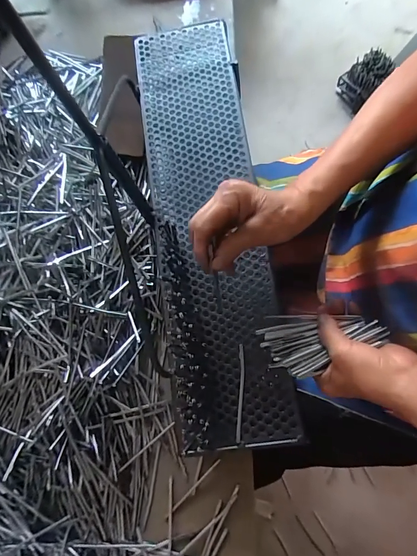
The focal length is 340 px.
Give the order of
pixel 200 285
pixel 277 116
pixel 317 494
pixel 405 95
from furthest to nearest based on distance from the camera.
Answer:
pixel 277 116 > pixel 317 494 > pixel 200 285 > pixel 405 95

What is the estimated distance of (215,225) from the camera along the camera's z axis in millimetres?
312

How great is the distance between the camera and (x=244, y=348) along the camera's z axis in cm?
39.9

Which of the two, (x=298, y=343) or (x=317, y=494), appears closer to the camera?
(x=298, y=343)

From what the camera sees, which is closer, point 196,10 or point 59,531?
point 59,531

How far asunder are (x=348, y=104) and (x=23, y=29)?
1.15 meters

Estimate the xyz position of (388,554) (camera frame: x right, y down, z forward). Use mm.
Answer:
(441, 677, 828)

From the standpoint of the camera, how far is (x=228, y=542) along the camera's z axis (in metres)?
0.43

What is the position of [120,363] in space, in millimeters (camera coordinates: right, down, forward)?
(-122, 119, 471)

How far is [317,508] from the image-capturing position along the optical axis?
0.88 m

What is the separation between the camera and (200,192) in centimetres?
46.1

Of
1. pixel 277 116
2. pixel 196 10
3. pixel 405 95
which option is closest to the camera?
pixel 405 95

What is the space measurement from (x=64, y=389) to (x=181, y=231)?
25.6cm

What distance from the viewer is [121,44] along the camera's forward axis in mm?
614

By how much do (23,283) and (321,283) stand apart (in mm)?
412

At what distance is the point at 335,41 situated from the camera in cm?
122.5

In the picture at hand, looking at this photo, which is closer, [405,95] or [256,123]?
[405,95]

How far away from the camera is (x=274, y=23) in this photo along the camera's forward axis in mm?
1232

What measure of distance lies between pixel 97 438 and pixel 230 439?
0.631 feet

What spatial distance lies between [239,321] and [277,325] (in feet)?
0.15

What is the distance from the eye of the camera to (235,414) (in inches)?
15.18

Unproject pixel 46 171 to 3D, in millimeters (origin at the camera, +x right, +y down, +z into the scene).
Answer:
(-257, -168, 534)

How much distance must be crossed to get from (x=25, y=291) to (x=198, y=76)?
40.2cm
